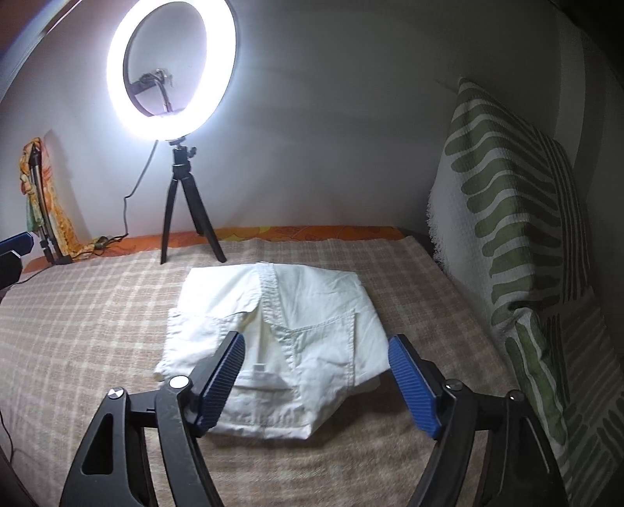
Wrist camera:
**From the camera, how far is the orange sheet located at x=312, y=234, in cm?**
47.6 cm

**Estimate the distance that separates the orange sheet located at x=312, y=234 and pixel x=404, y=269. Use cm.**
18.9 cm

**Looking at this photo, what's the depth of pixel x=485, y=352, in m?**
0.262 m

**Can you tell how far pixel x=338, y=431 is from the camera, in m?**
0.193 m

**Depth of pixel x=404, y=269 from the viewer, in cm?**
39.9 cm

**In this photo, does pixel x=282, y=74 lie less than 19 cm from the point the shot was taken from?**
nope

